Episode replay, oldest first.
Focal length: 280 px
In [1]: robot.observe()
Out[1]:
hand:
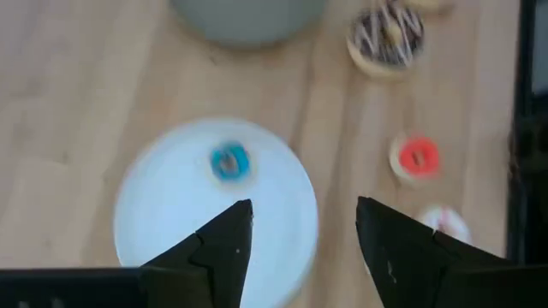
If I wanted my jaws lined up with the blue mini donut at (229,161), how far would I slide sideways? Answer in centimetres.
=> 5.8 left
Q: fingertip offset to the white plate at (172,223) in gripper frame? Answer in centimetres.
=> 11.5 left, 10.3 down, 14.2 forward
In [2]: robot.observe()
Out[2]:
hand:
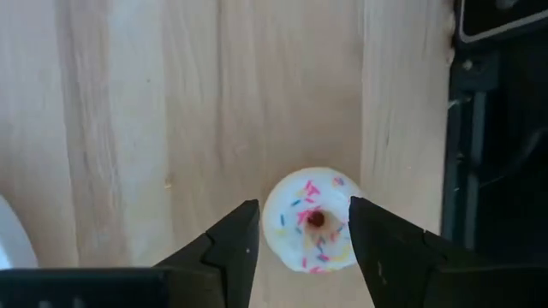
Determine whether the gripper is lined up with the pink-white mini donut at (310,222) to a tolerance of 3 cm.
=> yep
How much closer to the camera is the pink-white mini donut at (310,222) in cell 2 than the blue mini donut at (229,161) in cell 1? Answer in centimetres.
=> 15.4
